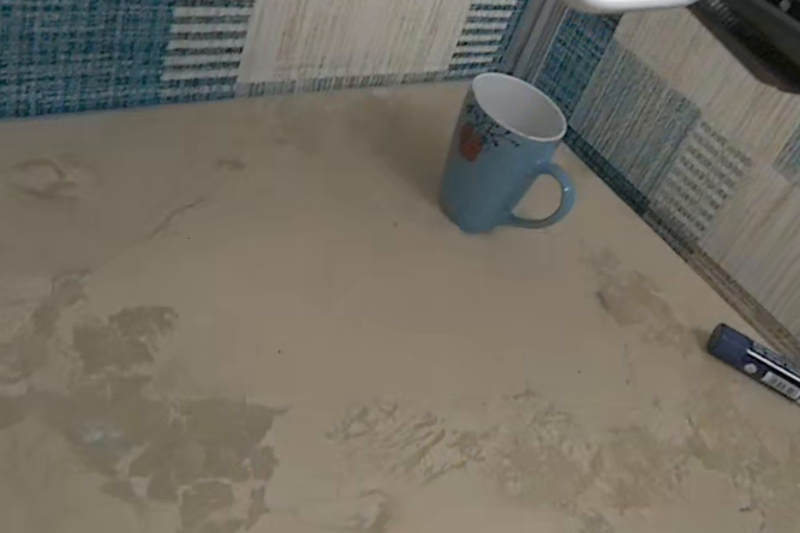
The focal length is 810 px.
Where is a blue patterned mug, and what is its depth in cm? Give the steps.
Pixel: (502, 157)
Edges: (448, 156), (561, 146)
Span in pixels = sqrt((561 - 448)**2 + (156 - 146)**2) = 113 px
Physical span ~ 8.9 cm
Distance = focal length * physical span / span in pixels = 810 * 8.9 / 113 = 63.8 cm
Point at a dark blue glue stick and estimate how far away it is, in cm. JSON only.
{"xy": [766, 365], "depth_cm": 66.2}
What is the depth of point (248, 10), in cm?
66.4
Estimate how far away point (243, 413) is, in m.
0.45
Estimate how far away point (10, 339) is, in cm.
42.8
